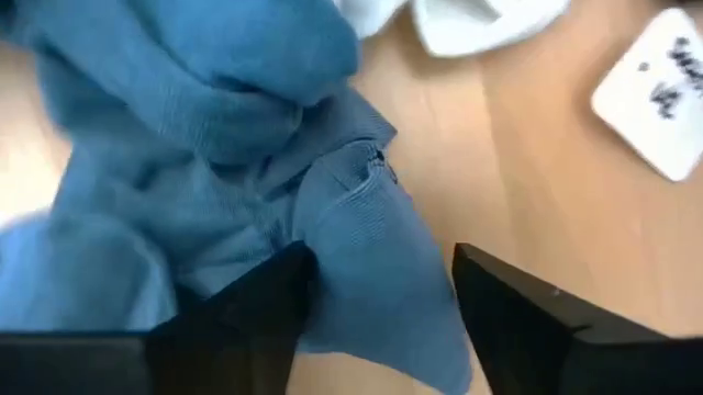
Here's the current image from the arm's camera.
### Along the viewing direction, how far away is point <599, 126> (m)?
About 0.122 metres.

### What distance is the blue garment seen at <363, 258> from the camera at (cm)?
It's about 9.2 centimetres away.

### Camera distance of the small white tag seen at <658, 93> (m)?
It's roughly 0.118 metres from the lens.

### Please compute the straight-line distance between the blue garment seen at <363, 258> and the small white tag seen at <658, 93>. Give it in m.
It's about 0.115 metres.

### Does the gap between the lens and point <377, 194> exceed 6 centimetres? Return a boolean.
True

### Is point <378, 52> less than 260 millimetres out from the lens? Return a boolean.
True

